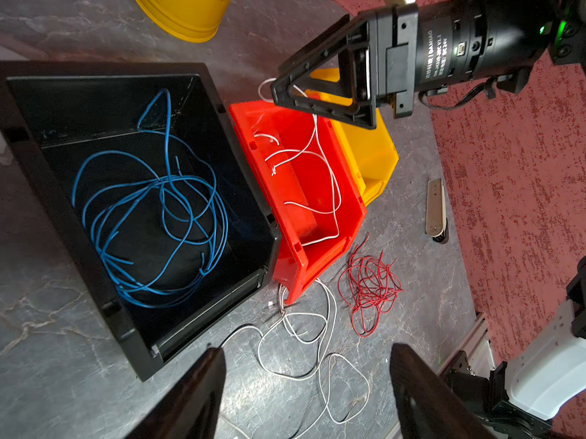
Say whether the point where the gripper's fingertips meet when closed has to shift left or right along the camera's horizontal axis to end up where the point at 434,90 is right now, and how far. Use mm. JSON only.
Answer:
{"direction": "right", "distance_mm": 112}

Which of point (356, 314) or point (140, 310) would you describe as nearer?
point (140, 310)

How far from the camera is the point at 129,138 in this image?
0.220 m

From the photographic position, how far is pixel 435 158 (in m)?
0.679

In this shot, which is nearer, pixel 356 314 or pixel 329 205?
pixel 329 205

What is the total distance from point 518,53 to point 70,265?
0.358 meters

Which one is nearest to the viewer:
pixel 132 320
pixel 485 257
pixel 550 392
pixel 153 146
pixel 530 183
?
pixel 132 320

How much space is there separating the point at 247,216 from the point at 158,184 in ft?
0.242

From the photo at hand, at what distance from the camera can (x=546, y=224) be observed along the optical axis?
0.573 m

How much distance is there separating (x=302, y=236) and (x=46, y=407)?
0.246 metres

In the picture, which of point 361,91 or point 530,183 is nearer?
point 361,91

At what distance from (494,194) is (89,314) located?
856 mm

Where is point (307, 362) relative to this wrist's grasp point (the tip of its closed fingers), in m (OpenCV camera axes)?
(0.012, 0.110, 0.199)

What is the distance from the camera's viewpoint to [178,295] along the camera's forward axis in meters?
0.218

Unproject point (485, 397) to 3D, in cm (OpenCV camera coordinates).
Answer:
(32.0, 27.5, 39.0)

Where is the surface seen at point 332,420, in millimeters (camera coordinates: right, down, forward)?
(49, 227, 297)

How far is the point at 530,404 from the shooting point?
12.73 inches

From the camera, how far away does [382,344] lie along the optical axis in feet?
1.264

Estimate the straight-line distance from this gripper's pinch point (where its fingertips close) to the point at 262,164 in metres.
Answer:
0.150

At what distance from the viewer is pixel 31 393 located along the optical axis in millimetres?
166

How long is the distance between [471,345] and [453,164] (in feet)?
1.556

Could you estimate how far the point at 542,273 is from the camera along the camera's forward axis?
0.586 metres

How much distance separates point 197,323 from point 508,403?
1.474 feet

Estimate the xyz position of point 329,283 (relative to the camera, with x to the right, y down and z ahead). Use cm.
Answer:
(5.2, 8.2, 33.9)

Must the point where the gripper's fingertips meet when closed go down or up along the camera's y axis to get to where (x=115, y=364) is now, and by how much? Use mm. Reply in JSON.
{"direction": "down", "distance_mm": 51}

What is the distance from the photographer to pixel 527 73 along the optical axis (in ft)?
0.597

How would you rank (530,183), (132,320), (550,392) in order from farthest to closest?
(530,183), (550,392), (132,320)
